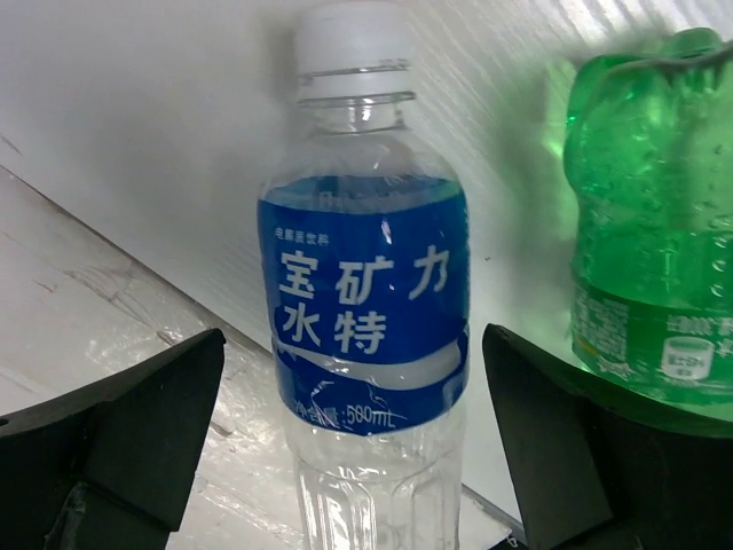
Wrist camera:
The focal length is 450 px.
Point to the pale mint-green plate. This photo doesn't show any pale mint-green plate.
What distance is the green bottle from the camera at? Roughly 119 mm
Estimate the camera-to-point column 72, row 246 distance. Roughly 174 mm
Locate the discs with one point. I don't see any discs in this image.
